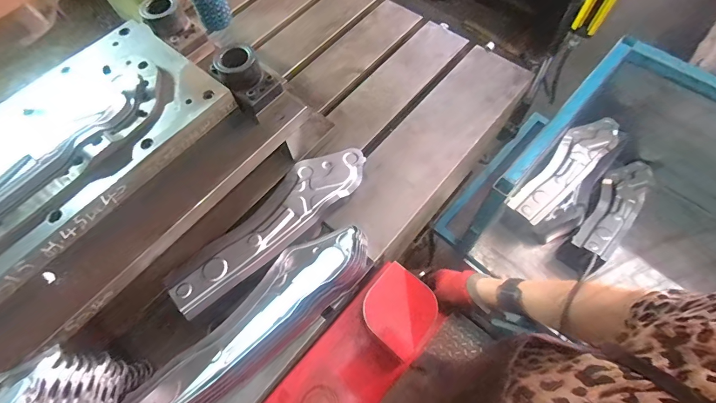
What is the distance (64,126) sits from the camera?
56.5 cm

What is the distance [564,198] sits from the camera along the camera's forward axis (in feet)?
3.607

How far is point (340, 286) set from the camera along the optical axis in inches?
23.43

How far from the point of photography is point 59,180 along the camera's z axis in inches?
20.89

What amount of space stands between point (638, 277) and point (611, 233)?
0.721 ft

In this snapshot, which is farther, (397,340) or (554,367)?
(397,340)

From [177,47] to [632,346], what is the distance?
0.814m

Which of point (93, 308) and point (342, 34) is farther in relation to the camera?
point (342, 34)

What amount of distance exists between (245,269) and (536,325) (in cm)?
48.0

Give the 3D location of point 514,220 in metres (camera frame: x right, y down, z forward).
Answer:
(0.507, 0.061, 1.170)

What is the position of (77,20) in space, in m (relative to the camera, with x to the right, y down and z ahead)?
(-1.043, -0.672, 1.343)

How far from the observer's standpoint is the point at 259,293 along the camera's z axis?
1.966 ft

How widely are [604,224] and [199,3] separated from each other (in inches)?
44.69

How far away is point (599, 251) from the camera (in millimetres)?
1004

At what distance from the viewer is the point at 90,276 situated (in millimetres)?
578

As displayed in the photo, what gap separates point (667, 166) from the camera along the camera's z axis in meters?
1.128

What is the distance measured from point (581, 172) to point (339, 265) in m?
0.904

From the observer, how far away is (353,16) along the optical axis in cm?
102.2

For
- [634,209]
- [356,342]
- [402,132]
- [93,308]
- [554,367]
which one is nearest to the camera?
[554,367]

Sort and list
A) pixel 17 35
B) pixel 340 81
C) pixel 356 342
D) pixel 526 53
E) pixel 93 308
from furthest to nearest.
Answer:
pixel 526 53
pixel 340 81
pixel 356 342
pixel 93 308
pixel 17 35

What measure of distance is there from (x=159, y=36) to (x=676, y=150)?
1.399 metres

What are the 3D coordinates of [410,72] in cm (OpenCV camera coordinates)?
(13.1, -32.1, 90.1)

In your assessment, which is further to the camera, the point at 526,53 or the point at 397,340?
the point at 526,53
